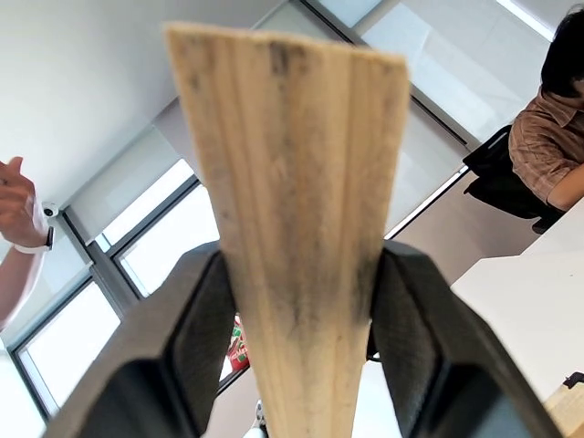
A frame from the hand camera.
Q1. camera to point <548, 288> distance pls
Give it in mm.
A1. 504 mm

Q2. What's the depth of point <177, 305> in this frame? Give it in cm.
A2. 6.1 cm

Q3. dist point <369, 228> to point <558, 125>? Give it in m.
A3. 1.166 m

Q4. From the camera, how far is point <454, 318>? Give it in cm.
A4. 6.0 cm

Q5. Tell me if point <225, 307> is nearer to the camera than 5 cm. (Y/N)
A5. N

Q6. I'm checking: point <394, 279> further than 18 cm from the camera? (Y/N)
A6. N

